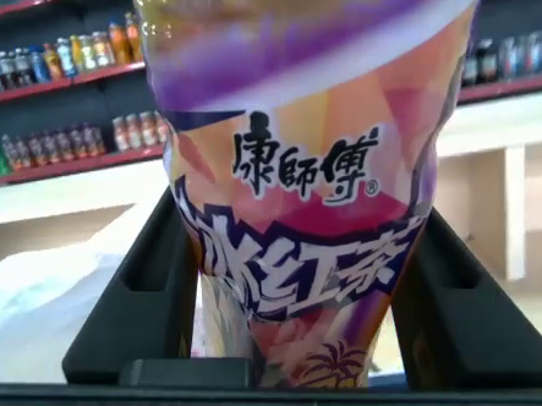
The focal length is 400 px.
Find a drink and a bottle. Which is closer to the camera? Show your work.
Drink: at (302, 171), depth ≈ 6.6 cm
Bottle: at (120, 44), depth ≈ 175.0 cm
Depths: 6.6 < 175.0
Closer: drink
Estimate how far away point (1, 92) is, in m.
1.829
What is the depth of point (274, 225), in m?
0.072
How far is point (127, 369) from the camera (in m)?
0.063
